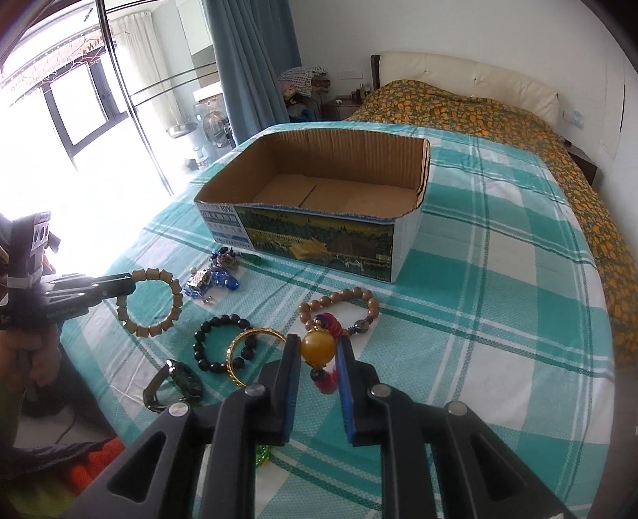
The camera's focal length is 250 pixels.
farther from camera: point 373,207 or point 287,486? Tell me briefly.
The farther one is point 373,207.
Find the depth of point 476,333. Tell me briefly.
20.6 cm.
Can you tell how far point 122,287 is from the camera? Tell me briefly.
Roughly 20.2 cm.
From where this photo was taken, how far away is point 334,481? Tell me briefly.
Depth: 14.0 cm.
